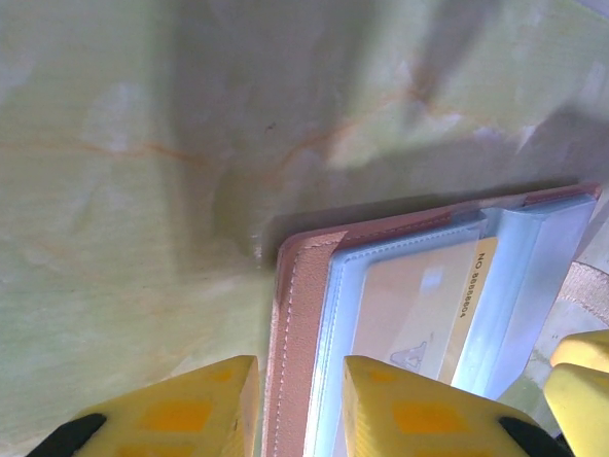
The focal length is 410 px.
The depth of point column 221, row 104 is eight centimetres.
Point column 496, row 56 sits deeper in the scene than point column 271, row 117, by three centimetres.
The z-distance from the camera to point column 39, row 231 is seven centimetres.
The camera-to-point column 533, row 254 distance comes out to fourteen centimetres.
